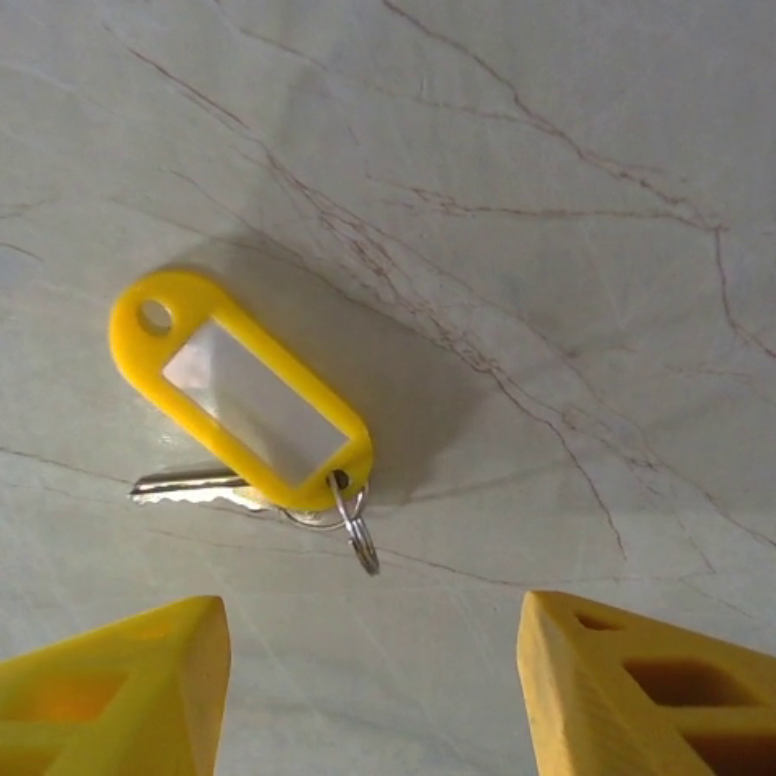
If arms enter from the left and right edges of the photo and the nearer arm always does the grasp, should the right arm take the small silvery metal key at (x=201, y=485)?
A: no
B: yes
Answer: A: no
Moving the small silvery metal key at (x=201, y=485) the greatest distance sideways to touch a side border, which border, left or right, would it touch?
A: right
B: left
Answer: A: right
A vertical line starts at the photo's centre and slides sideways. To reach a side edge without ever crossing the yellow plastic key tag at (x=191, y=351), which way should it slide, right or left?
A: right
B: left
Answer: A: right
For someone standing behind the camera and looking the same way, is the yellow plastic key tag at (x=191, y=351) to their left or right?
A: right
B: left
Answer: B: left
